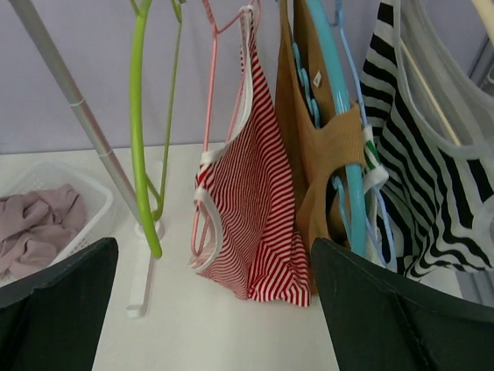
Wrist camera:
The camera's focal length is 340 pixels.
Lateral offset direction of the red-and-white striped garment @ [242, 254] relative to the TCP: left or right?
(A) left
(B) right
(B) right
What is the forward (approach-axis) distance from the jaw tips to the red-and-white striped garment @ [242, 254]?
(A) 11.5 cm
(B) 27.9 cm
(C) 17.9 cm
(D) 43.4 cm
(C) 17.9 cm
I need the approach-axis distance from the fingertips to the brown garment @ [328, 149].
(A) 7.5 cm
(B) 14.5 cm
(B) 14.5 cm
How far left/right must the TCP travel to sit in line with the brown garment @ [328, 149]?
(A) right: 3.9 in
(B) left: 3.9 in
(A) right: 3.9 in
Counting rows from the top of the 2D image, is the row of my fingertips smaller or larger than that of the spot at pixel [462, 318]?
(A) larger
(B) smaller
(B) smaller
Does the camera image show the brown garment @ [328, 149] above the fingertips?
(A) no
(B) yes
(B) yes
